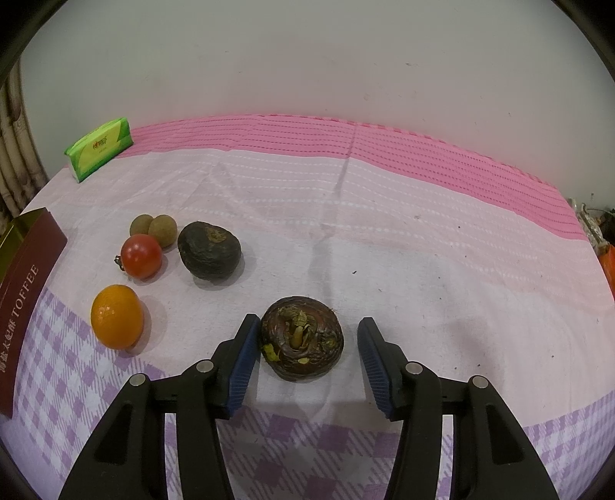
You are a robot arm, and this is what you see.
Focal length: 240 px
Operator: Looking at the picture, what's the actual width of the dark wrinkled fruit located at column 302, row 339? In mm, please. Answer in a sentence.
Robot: In reality, the dark wrinkled fruit located at column 302, row 339 is 38 mm wide.
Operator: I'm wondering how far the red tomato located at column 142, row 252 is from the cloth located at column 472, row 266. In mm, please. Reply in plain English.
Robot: Straight-line distance, the cloth located at column 472, row 266 to the red tomato located at column 142, row 252: 241 mm.
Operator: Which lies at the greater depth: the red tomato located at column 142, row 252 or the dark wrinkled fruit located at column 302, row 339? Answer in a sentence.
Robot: Of the red tomato located at column 142, row 252 and the dark wrinkled fruit located at column 302, row 339, the more remote from the camera is the red tomato.
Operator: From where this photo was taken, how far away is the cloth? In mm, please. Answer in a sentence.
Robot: The camera sees the cloth at a depth of 155 mm.
